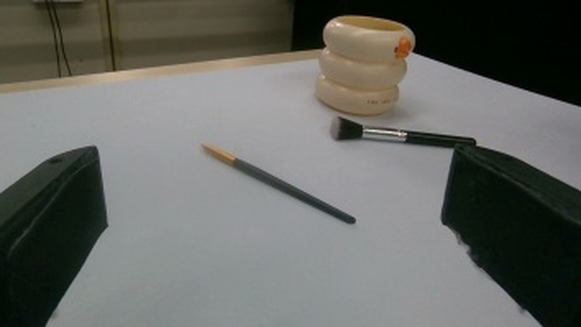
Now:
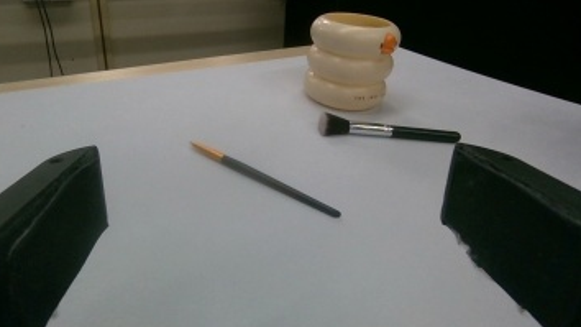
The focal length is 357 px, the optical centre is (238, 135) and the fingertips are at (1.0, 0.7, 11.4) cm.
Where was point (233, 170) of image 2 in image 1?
[244, 173]
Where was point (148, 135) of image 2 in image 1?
[158, 137]
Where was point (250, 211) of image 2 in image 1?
[262, 215]
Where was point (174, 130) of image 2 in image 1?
[184, 132]
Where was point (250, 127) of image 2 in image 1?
[261, 130]
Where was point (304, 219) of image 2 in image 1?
[317, 224]
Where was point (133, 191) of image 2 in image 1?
[143, 193]
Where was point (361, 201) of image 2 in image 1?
[376, 207]
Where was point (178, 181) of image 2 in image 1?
[188, 184]
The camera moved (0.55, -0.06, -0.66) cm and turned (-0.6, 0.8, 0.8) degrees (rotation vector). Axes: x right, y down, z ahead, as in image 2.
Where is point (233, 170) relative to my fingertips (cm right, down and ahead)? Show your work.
Match in image 1: (244, 173)
Lens distortion: small
With the camera's turn undone = (244, 173) rotated by (0.6, -0.8, -0.8) degrees = (240, 169)
Disparity in x = 240 - 233 = 7 px, too small to triangulate
Depth by eye ≈ 31.1 cm
Right of the camera = (x - centre x) * depth / focal length = (233 - 238) * 31.1 / 357 = -0.4 cm
Down from the camera = (y - centre y) * depth / focal length = (170 - 135) * 31.1 / 357 = 3.0 cm
From the fingertips = (right, down, depth) - fingertips = (-0.4, 3.0, 31.1) - (1.0, 0.7, 11.4) = (-1.4, 2.3, 19.7) cm
Between the fingers? no
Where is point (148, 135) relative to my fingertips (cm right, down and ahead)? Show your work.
Match in image 1: (158, 137)
Lens distortion: small
With the camera's turn undone = (158, 137) rotated by (0.6, -0.8, -0.8) degrees = (153, 134)
Disparity in x = 153 - 148 = 5 px, too small to triangulate
Depth by eye ≈ 35.3 cm
Right of the camera = (x - centre x) * depth / focal length = (148 - 238) * 35.3 / 357 = -8.9 cm
Down from the camera = (y - centre y) * depth / focal length = (135 - 135) * 35.3 / 357 = 0.0 cm
From the fingertips = (right, down, depth) - fingertips = (-8.9, 0.0, 35.3) - (1.0, 0.7, 11.4) = (-9.9, -0.7, 23.9) cm
Between the fingers? no
